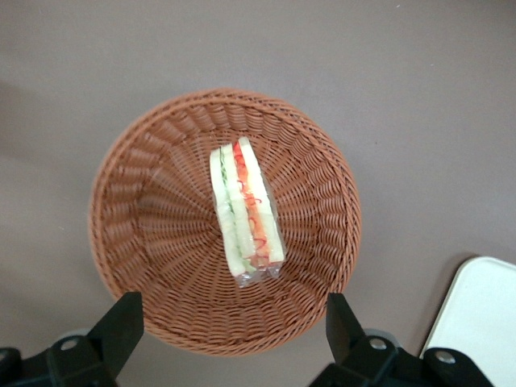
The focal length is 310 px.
Relative to my fingertips, how far to the side is the round reddish-brown basket at (156, 238)? (in cm) left: 11 cm
What's the forward offset of the round reddish-brown basket at (156, 238) from the fingertips along the tool axis? (in cm) 21 cm
